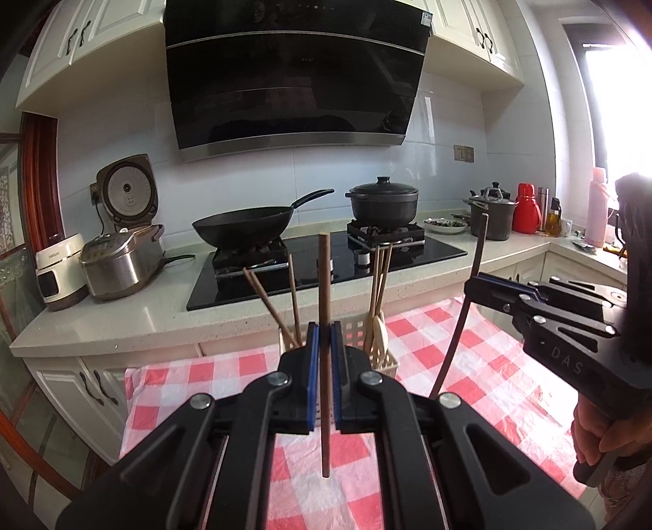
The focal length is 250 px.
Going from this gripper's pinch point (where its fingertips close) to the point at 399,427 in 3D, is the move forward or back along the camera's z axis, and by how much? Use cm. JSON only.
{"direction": "back", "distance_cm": 7.3}

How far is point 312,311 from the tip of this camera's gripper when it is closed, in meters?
0.380

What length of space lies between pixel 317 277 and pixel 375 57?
0.790 metres

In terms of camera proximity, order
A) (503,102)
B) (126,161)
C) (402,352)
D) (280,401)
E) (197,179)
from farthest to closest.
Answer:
(503,102)
(197,179)
(126,161)
(402,352)
(280,401)

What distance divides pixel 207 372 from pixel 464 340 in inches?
21.65

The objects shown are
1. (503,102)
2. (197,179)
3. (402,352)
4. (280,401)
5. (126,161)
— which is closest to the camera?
(280,401)

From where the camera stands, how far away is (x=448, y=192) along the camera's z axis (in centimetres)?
124.8

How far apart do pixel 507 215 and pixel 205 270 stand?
1096 millimetres

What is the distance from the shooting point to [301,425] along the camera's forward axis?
0.066 m

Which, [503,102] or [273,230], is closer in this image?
[273,230]

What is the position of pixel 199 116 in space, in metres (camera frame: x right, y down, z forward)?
(-0.419, -0.507, 0.652)

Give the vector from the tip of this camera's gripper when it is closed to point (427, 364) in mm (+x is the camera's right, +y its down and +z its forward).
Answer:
(197, 150, 302)

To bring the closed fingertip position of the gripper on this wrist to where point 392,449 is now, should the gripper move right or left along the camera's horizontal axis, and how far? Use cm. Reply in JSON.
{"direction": "right", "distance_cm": 1.7}

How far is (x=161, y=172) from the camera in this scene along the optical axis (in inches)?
31.81

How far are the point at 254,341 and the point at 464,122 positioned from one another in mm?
1529

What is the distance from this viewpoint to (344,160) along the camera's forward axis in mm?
1025

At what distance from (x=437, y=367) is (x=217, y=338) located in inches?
17.15

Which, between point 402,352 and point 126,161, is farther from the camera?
point 126,161

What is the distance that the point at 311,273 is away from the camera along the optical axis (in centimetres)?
64.5

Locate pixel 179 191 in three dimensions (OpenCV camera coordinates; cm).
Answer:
(-58.7, -31.0, 86.1)

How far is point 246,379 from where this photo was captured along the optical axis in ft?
1.419

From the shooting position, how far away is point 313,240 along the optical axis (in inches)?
36.76

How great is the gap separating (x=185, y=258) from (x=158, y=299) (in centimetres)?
35.2

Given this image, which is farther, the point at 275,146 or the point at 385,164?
the point at 385,164

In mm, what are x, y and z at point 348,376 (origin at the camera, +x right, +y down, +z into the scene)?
(8, 38, 82)

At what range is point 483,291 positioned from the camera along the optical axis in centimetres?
14.7

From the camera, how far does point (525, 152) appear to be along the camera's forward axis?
959 millimetres
